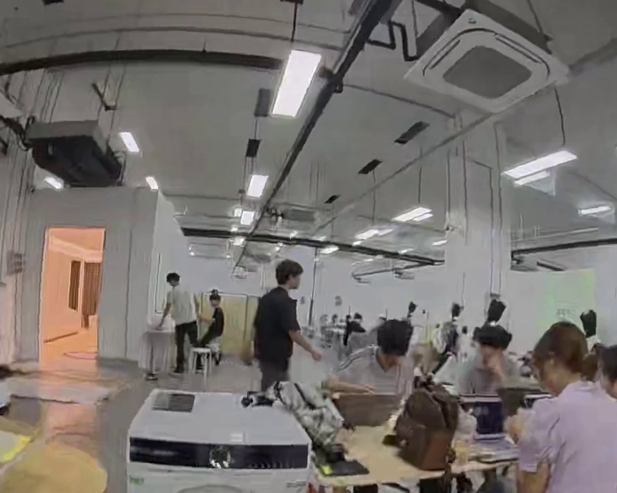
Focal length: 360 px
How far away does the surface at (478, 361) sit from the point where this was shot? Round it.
2.28m
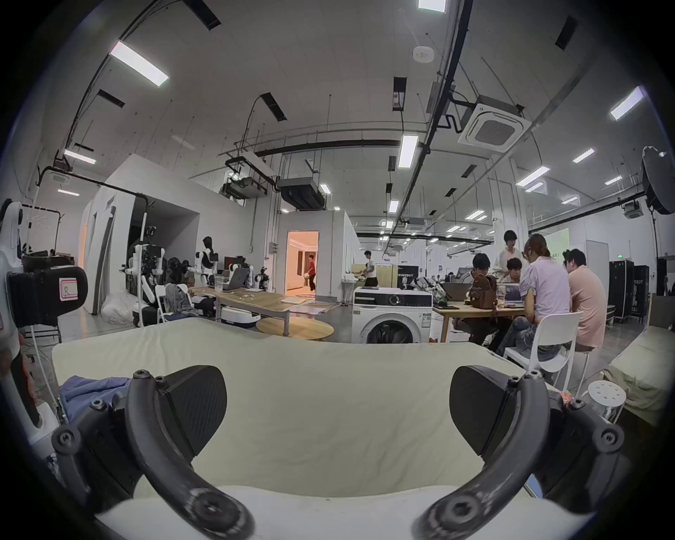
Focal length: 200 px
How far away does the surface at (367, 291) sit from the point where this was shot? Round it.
1.44m
